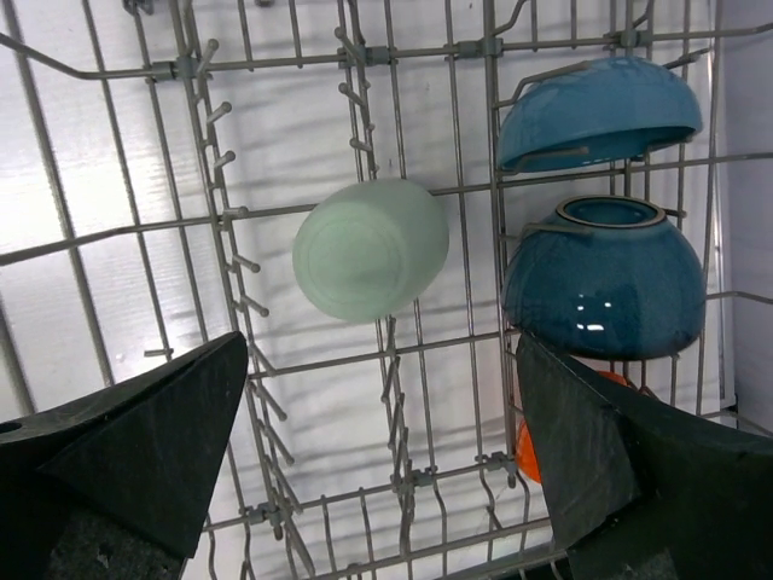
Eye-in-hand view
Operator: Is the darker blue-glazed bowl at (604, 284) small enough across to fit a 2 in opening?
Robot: no
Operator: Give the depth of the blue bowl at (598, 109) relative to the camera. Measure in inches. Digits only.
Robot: 9.6
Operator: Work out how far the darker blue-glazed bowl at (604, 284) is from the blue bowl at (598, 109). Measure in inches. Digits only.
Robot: 3.6
